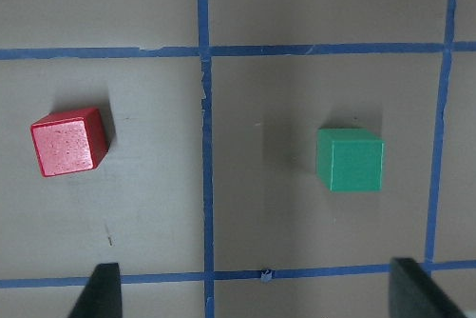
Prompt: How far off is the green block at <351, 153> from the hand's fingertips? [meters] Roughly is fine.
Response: 0.27 meters.

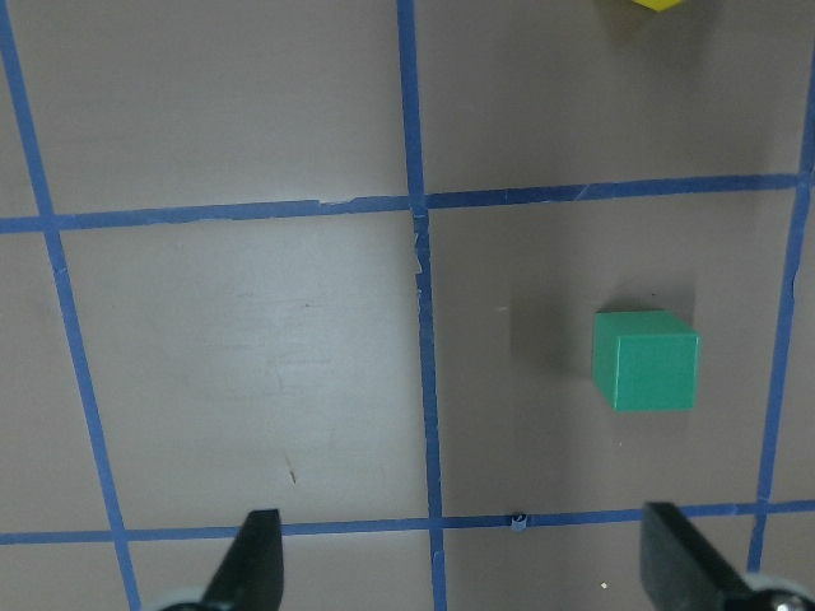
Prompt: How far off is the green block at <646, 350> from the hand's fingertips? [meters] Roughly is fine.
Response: 0.23 meters.

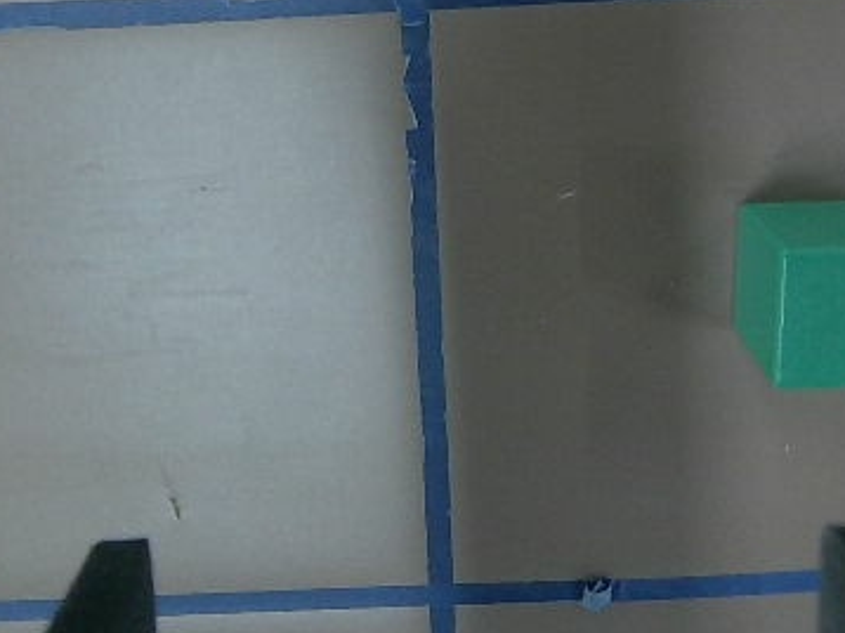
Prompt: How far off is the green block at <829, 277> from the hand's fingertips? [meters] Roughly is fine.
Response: 0.23 meters.

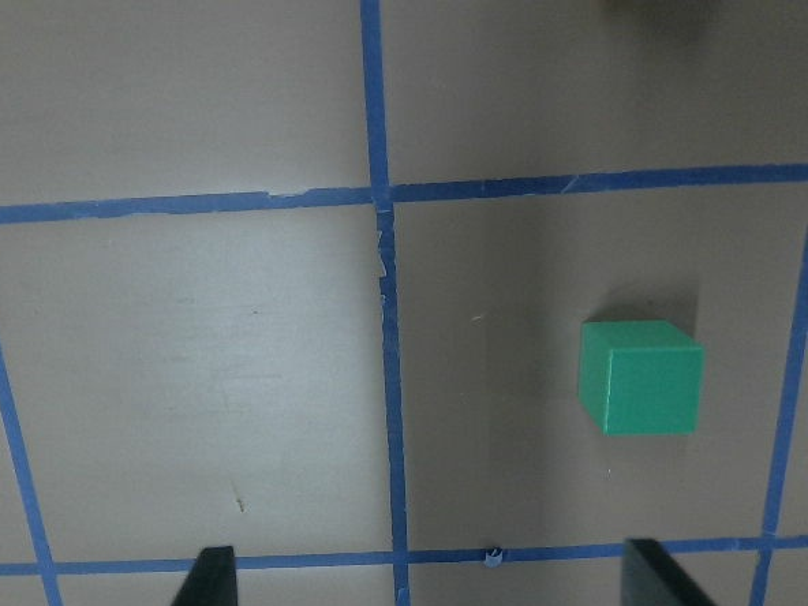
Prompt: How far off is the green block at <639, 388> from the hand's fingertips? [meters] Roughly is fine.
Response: 0.21 meters.

